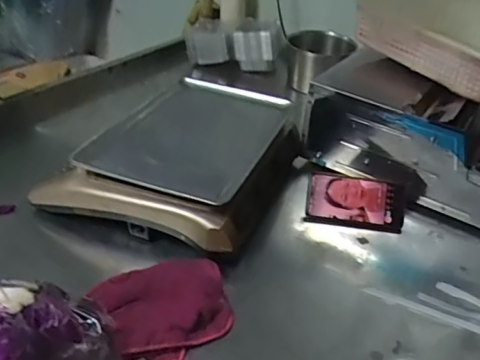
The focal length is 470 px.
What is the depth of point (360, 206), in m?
0.77
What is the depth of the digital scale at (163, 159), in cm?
77.9
